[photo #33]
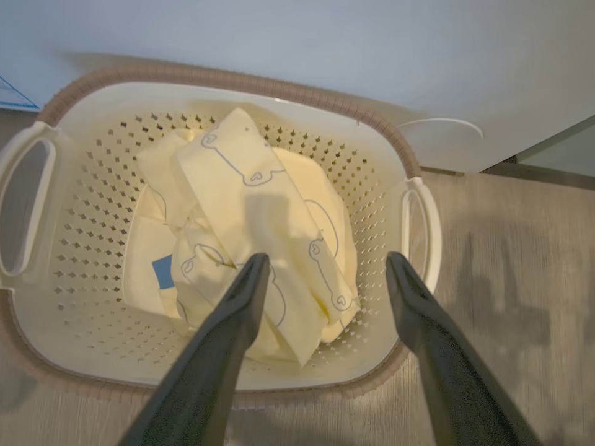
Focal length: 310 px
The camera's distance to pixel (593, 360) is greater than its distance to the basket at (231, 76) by 14.4 cm.
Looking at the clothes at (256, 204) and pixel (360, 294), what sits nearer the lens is the clothes at (256, 204).
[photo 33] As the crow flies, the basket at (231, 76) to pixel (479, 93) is 20.0 cm.
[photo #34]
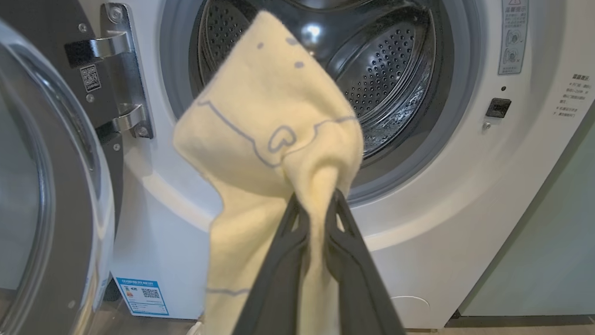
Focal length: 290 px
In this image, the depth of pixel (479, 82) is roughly 28.4 cm.
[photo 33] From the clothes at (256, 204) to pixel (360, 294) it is 14.0 cm.
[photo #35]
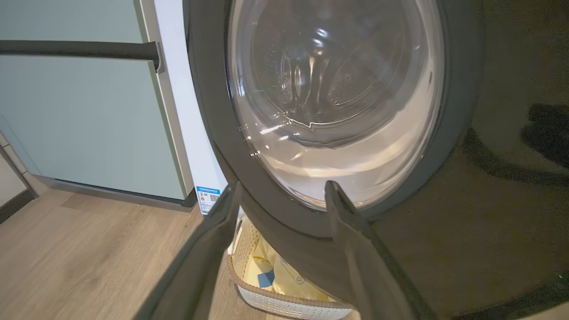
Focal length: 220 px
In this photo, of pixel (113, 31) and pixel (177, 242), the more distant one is pixel (177, 242).
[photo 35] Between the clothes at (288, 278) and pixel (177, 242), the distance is 36.3 cm.
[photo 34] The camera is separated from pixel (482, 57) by 26.9 cm.
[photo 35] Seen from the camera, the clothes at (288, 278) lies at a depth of 44.2 cm.
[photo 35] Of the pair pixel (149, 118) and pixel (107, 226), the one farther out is pixel (107, 226).
